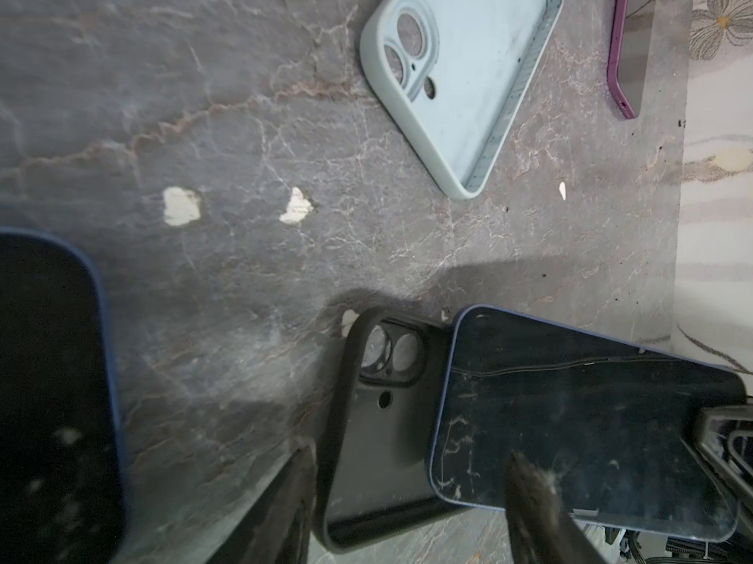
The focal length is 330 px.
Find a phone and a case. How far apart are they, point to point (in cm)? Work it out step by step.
Phone: pixel (582, 419), depth ≈ 13.8 cm
Case: pixel (376, 444), depth ≈ 12.6 cm
Difference in the image plane ≈ 8.4 cm
Depth difference = 13.8 - 12.6 = 1.2 cm
Distance = √(difference in the image plane² + depth difference²) = √(8.4² + 1.2²) = 8.5 cm
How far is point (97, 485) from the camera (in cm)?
6.9
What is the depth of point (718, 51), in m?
0.537
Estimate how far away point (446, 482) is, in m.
0.124
